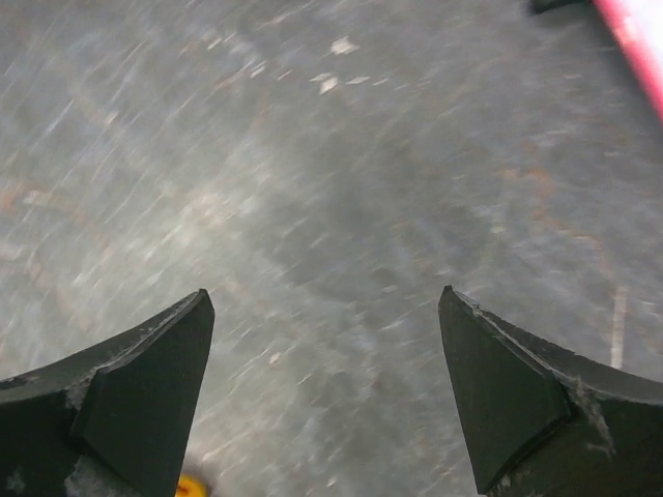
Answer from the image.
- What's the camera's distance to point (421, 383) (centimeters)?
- Approximately 24.5 centimeters
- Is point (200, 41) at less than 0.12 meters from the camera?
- No
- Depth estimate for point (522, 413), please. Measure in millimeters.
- Approximately 84 millimeters
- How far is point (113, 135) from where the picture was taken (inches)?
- Approximately 10.2 inches
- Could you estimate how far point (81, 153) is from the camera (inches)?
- Approximately 10.2 inches
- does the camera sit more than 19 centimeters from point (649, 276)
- Yes
